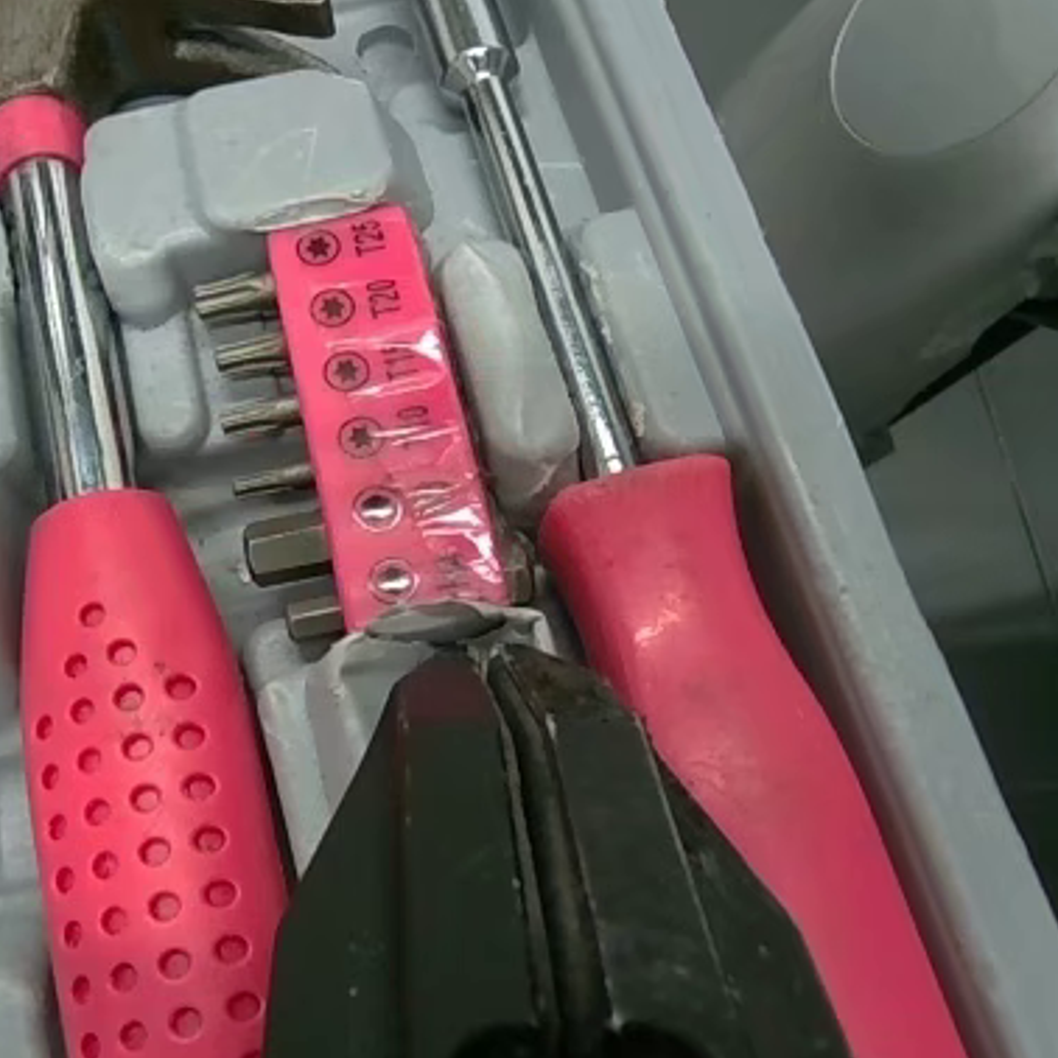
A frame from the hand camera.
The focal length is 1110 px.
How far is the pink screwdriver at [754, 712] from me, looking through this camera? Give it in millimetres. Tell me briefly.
I'd estimate 91mm.
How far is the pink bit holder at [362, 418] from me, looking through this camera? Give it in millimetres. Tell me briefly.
I'd estimate 103mm.
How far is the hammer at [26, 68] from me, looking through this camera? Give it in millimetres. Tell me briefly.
I'd estimate 117mm.
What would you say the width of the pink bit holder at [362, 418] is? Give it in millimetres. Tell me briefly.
Approximately 15mm.
